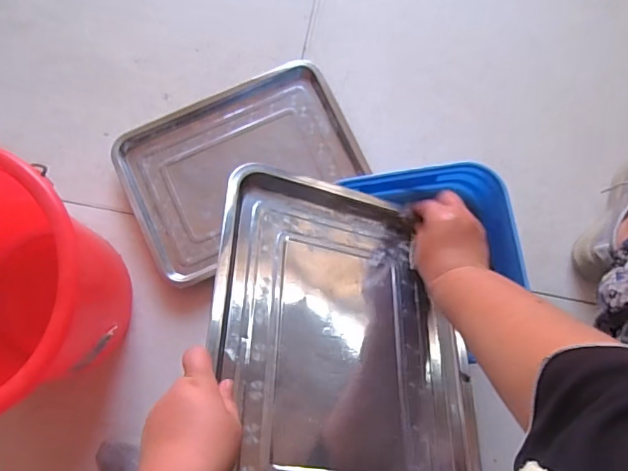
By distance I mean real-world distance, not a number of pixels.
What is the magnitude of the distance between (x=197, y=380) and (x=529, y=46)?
82.0cm

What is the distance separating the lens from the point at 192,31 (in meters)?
0.86

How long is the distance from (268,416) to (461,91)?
0.67 metres

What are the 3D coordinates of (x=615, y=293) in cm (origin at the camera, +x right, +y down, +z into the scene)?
(35.9, 7.3, 58.6)

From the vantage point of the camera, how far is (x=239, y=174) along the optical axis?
0.52 meters

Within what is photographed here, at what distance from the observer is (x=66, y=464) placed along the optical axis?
2.286 ft

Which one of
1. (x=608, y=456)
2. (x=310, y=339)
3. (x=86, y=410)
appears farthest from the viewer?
(x=86, y=410)

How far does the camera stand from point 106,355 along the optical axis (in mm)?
738

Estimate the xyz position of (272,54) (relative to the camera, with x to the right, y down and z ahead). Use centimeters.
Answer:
(-7.5, -31.3, 86.0)

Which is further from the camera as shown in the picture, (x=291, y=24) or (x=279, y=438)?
(x=291, y=24)

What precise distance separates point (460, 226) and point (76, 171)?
2.119ft

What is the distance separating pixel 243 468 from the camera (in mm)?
393

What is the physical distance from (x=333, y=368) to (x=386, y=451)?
9.4 cm

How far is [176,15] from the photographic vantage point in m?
0.87

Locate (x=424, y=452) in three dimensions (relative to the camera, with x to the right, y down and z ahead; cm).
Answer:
(11.0, 21.9, 46.3)

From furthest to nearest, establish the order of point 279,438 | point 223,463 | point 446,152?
point 446,152
point 279,438
point 223,463

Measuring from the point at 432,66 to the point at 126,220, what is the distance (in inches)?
23.30

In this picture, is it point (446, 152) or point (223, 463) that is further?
point (446, 152)

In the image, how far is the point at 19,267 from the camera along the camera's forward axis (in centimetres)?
70.0

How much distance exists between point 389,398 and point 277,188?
262mm

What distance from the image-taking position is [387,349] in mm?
511

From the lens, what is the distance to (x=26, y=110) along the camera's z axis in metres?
0.84
